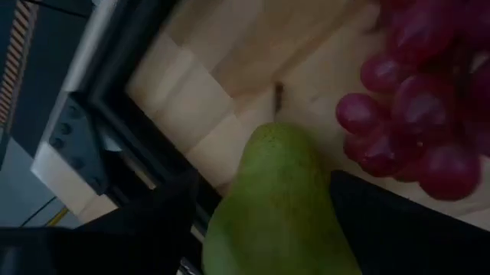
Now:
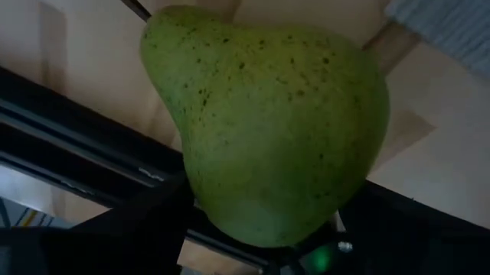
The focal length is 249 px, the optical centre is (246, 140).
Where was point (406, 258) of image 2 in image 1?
on the gripper
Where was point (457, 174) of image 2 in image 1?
out of view
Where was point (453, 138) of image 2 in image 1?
out of view
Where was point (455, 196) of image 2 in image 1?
out of view
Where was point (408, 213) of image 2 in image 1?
on the gripper
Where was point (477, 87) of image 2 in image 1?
out of view
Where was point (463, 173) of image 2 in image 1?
out of view
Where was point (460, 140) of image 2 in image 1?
out of view
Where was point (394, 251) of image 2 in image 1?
on the gripper
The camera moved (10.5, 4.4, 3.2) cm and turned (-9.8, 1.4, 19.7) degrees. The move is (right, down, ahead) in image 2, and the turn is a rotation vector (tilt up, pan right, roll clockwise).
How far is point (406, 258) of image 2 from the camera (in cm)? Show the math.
Same point in image 1: it moves with the camera, so can't triangulate
Estimated depth ≈ 6.6 cm
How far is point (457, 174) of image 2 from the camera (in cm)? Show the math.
Same point in image 1: out of view, so can't triangulate
Estimated depth ≈ 14.2 cm
